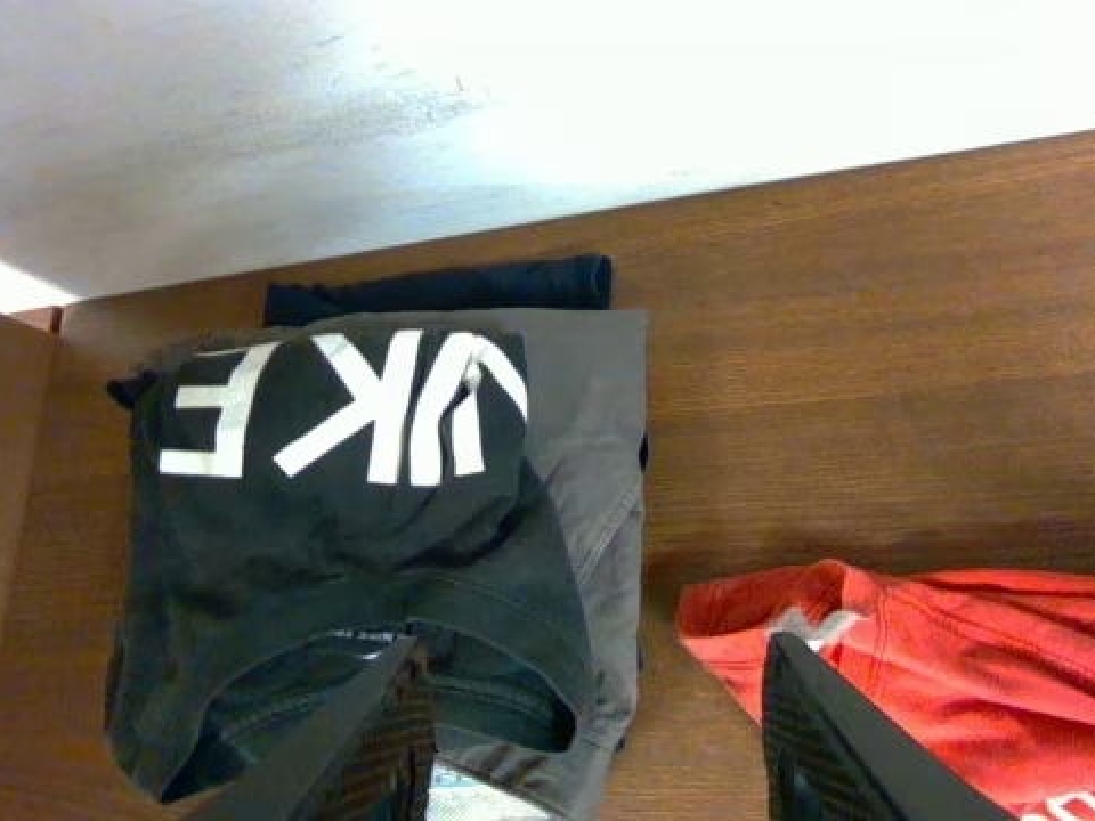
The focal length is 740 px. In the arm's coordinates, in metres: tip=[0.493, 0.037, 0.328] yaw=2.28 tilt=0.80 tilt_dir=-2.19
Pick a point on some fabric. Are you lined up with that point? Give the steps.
Fabric: at (350, 516)
Where the gripper would land, going straight down: (743, 657)
Error right in the picture ≈ -0.182 m
Error up in the picture ≈ 0.066 m
Picture right, in the arm's axes = (cos(yaw), sin(yaw)) = (cos(2.28), sin(2.28)) = (-0.651, 0.759)
Picture up, in the arm's axes = (-sin(yaw), cos(yaw)) = (-0.759, -0.651)
Move = error right × picture right + error up × picture up = -0.182 × (-0.651, 0.759) + 0.066 × (-0.759, -0.651) = (0.068, -0.181) m
Target = tip + move = (0.493, 0.037) + (0.068, -0.181) = (0.561, -0.144) m
Distance to move = √(0.068² + (-0.181)²) = 0.193 m
Lined up (within 0.02 m)? 0.193 ≥ 0.02, so no
